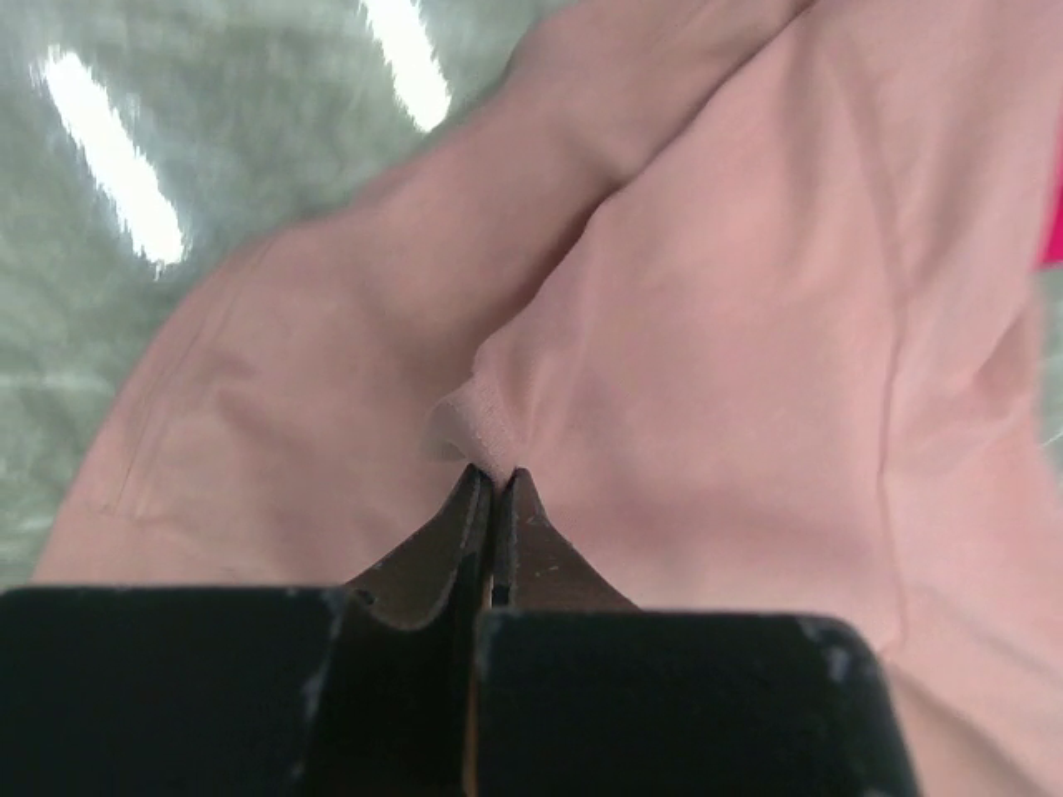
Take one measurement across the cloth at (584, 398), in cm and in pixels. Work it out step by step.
Actual span ≈ 32.7 cm
Endpoints: (118, 398), (1035, 398)
Span in the image = 1035 - 118 = 917 px
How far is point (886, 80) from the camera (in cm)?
19.8
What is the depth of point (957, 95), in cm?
20.3
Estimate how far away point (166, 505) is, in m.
0.195
